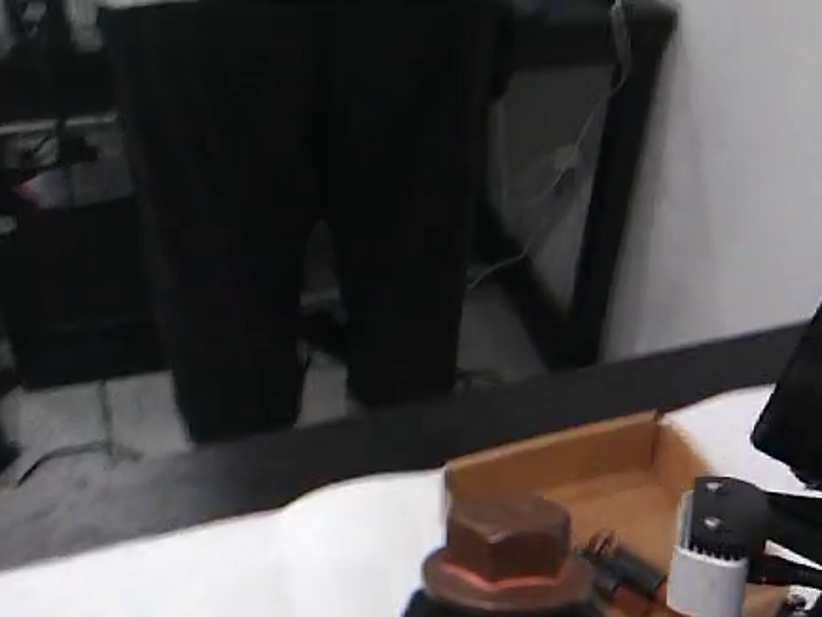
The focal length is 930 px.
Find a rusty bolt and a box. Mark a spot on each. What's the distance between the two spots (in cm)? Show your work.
Rusty bolt: at (506, 561), depth ≈ 10.0 cm
Box: at (620, 475), depth ≈ 62.5 cm
Difference in the image plane ≈ 9.5 cm
Depth difference = 62.5 − 10.0 = 52.5 cm
Distance = √(difference in the image plane² + depth difference²) = √(9.5² + 52.5²) = 53.4 cm
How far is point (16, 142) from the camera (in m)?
1.604
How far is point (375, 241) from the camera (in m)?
1.073
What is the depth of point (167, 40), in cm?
84.7
